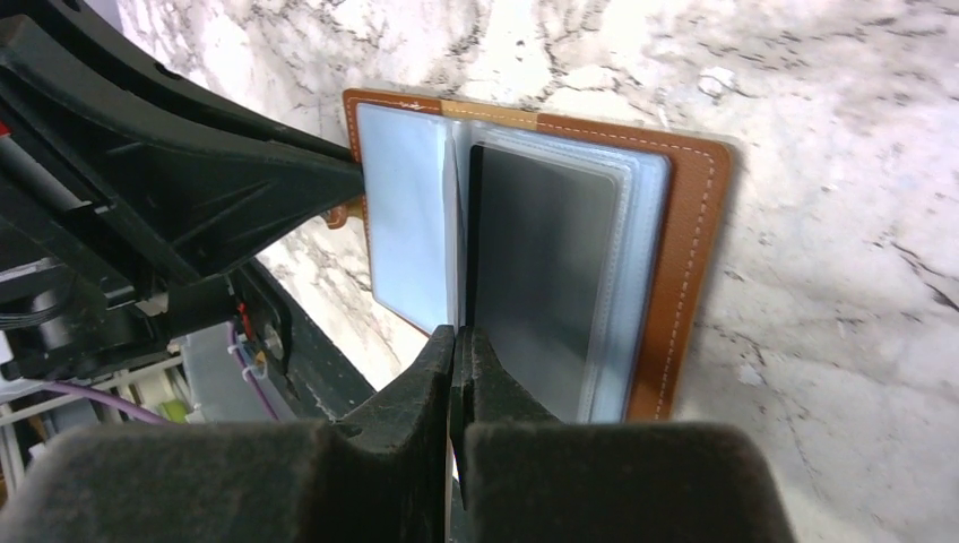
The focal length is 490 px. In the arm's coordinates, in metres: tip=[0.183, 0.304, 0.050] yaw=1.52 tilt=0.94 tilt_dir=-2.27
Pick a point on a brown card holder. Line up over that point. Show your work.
Brown card holder: pixel (700, 157)
Spot straight below the gripper: (525, 307)
Gap right in the picture ≈ 0.050 m
Gap up in the picture ≈ 0.055 m
Picture right, in the arm's axes = (cos(yaw), sin(yaw)) = (cos(1.52), sin(1.52)) = (0.051, 0.999)
Picture up, in the arm's axes = (-sin(yaw), cos(yaw)) = (-0.999, 0.051)
Move = gap right × picture right + gap up × picture up = 0.050 × (0.051, 0.999) + 0.055 × (-0.999, 0.051) = (-0.052, 0.053) m
Goal = tip + move = (0.183, 0.304) + (-0.052, 0.053) = (0.131, 0.357) m
Length of the move = √((-0.052)² + 0.053²) = 0.074 m
Lined up before moving (within 0.02 m)? 0.074 ≥ 0.02, so no
